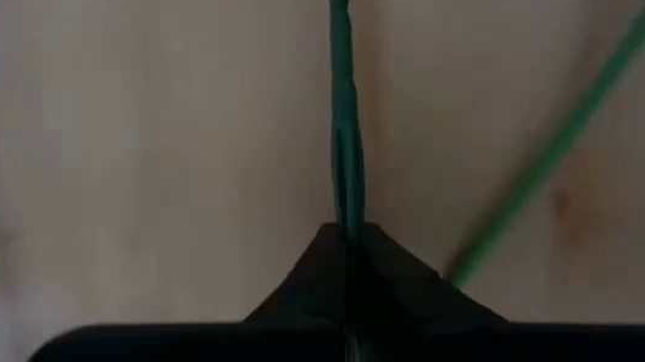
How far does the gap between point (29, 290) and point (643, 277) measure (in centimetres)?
20.1

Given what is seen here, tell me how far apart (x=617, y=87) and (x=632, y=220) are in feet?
0.120

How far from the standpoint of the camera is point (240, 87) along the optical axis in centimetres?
11.6

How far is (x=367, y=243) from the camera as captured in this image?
9.2 centimetres

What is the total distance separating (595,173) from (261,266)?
0.100 metres

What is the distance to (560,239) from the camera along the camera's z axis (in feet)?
0.367

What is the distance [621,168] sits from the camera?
0.106 m

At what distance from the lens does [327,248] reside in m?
0.088

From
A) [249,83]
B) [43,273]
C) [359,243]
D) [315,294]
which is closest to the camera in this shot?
[315,294]

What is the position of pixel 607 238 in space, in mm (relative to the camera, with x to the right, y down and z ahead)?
(79, 16, 110)

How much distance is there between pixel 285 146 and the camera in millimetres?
118

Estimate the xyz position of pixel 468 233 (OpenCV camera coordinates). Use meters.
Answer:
(0.042, 0.015, 0.115)

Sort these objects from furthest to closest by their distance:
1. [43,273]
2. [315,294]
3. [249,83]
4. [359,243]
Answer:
[43,273] > [249,83] > [359,243] > [315,294]

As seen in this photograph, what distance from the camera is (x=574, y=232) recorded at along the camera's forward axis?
0.364 feet

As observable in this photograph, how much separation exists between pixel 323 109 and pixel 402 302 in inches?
2.53

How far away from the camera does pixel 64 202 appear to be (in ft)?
0.437

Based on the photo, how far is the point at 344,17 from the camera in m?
0.107

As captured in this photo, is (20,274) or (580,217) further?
(20,274)

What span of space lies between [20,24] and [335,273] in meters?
0.128

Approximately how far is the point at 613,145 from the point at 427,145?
4.8cm

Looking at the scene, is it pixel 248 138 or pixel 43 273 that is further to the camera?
pixel 43 273

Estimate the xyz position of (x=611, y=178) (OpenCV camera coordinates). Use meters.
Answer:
(0.078, -0.001, 0.106)

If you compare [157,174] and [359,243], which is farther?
[157,174]
